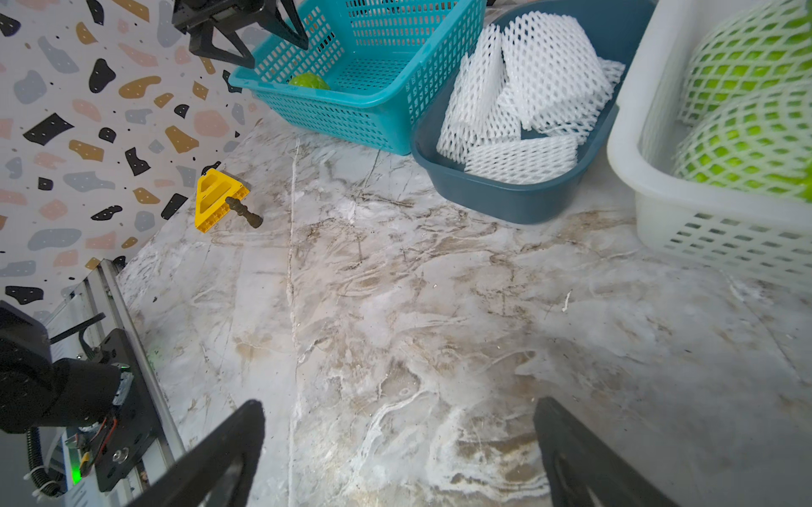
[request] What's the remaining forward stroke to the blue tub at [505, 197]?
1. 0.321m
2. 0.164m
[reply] 2
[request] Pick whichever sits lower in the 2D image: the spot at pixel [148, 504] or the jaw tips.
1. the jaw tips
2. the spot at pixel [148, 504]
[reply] 2
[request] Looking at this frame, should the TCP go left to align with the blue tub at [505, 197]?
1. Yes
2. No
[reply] 2
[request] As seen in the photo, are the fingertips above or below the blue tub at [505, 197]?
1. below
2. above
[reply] 1
